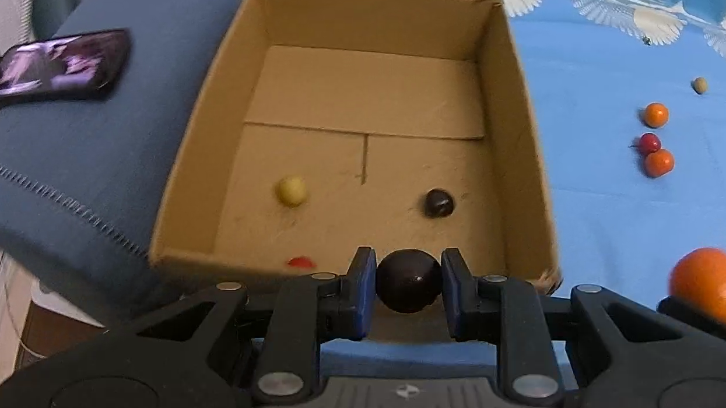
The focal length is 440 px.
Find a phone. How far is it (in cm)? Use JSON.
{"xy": [80, 67], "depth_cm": 27.9}
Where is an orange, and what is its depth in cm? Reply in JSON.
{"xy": [706, 277], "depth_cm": 14.5}
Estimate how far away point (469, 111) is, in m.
0.488
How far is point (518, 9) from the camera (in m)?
0.670
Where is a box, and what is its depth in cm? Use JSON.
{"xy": [369, 90], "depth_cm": 49.4}
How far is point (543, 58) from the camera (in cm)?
60.5
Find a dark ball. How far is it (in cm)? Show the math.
Position in the image: (408, 274)
Endpoints: (409, 249), (409, 313)
Span in the image = 313 - 249 = 64 px
Actual span: about 2.2 cm
Distance from the camera = focal length * actual span / span in the image = 440 * 2.2 / 64 = 15.1 cm
